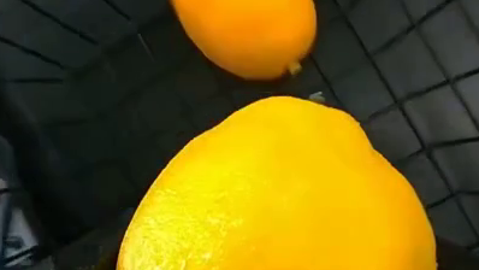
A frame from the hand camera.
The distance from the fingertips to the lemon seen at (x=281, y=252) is 4.7 cm.
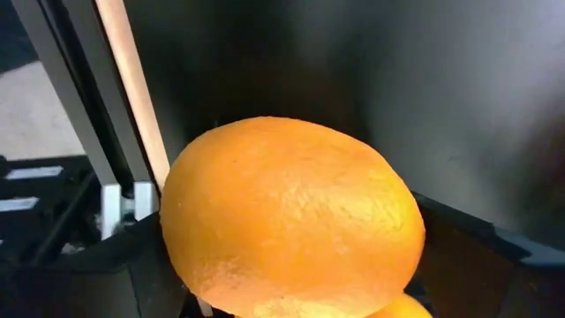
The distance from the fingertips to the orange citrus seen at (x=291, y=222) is 4.3 cm.
